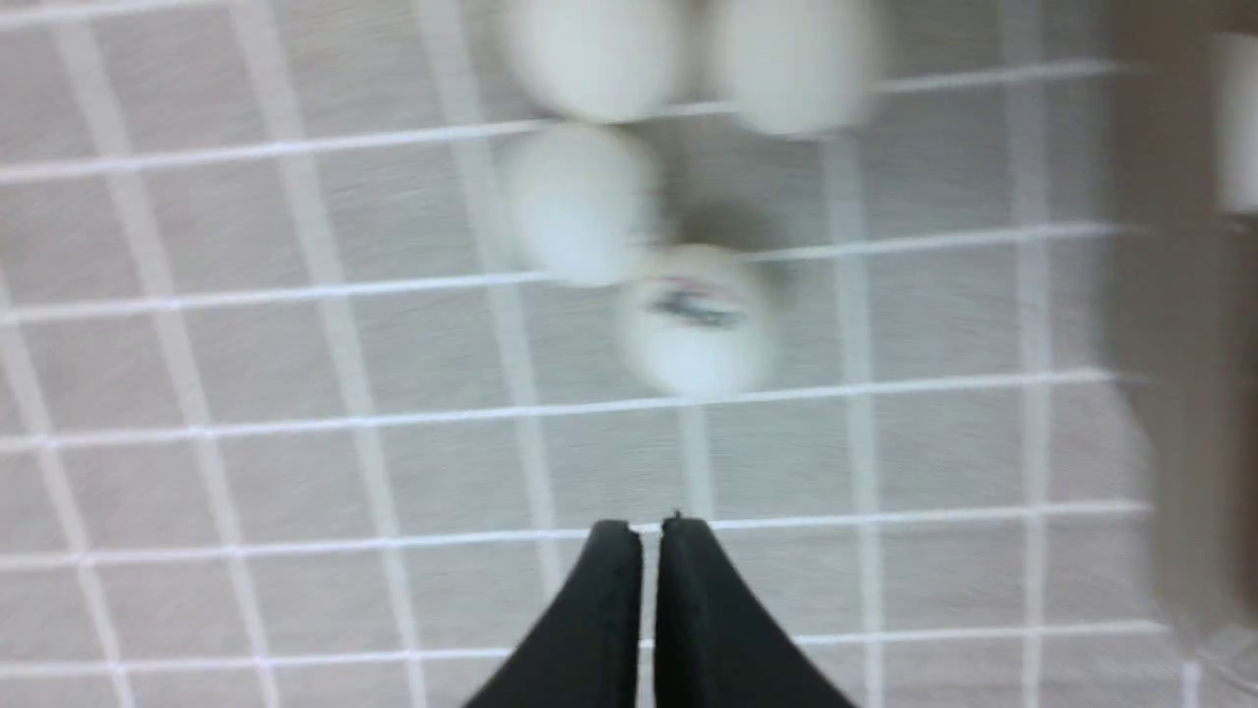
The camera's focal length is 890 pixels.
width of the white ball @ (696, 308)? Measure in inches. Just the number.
1.5
